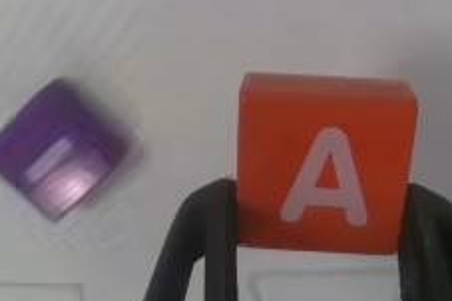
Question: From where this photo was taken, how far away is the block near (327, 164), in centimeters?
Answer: approximately 11.4 cm

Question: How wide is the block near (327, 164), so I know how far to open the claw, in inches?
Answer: approximately 1.2 in

